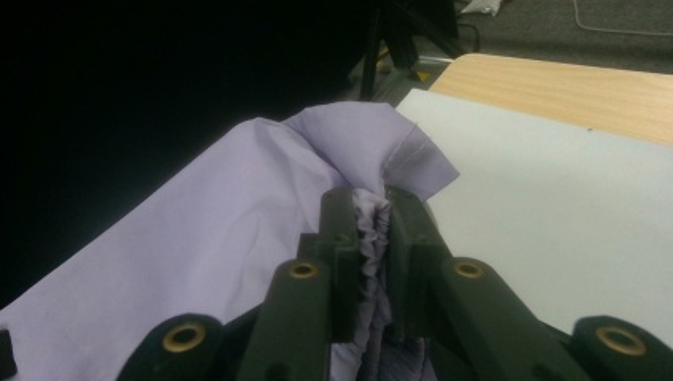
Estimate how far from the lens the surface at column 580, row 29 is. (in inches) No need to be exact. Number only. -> 49
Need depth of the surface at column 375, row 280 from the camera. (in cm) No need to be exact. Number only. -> 9
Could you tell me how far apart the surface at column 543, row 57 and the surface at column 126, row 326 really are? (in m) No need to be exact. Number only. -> 1.48
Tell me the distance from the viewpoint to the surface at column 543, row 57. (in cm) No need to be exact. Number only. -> 124
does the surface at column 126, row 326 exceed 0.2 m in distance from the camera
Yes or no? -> no
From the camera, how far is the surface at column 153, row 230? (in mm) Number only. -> 181
